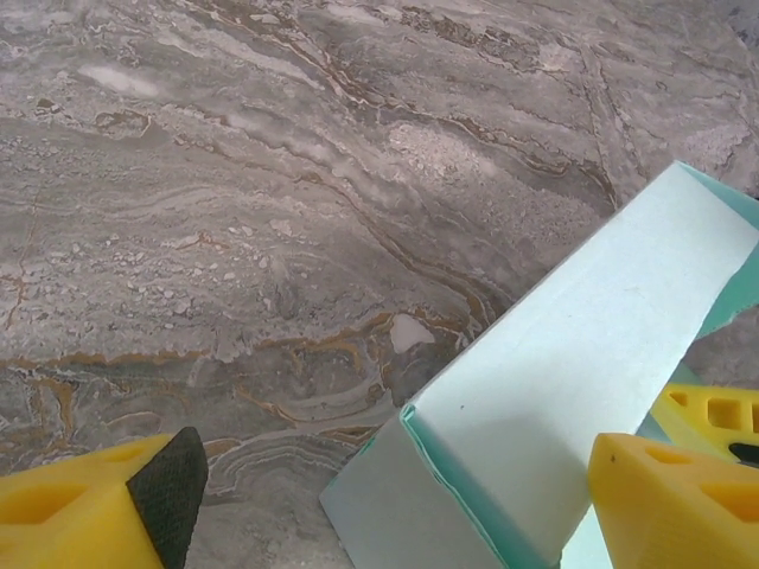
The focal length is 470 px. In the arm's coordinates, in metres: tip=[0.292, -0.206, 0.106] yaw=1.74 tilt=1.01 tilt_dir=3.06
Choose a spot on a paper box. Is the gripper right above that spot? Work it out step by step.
Paper box: pixel (470, 480)
Spot straight below the gripper: (301, 498)
Gap right in the picture ≈ 0.013 m
Gap up in the picture ≈ -0.004 m
Picture right, in the arm's axes = (cos(yaw), sin(yaw)) = (cos(1.74), sin(1.74)) = (-0.168, 0.986)
Picture up, in the arm's axes = (-sin(yaw), cos(yaw)) = (-0.986, -0.168)
Move = gap right × picture right + gap up × picture up = 0.013 × (-0.168, 0.986) + (-0.004) × (-0.986, -0.168) = (0.002, 0.013) m
New position = tip + move = (0.292, -0.206) + (0.002, 0.013) = (0.294, -0.193) m
Distance to move = √(0.002² + 0.013²) = 0.013 m
Lined up (within 0.02 m)? 0.013 < 0.02, so yes
